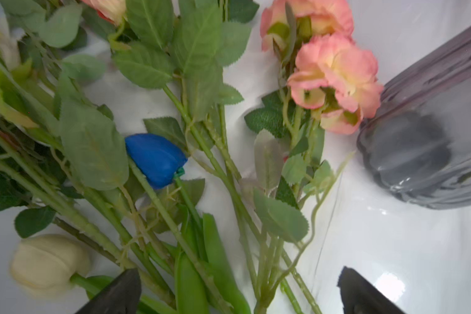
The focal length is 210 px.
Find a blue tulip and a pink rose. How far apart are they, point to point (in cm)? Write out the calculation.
Blue tulip: at (157, 156), depth ~ 14.6 cm
Pink rose: at (316, 0), depth ~ 14.1 cm
Offset across the image ~ 14.7 cm
Depth offset = 14.6 - 14.1 = 0.5 cm
Distance = sqrt(offset across the image**2 + depth offset**2) = sqrt(14.7**2 + 0.5**2) = 14.7 cm
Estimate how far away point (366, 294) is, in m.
0.076
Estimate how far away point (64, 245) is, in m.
0.138
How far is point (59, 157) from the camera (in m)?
0.150
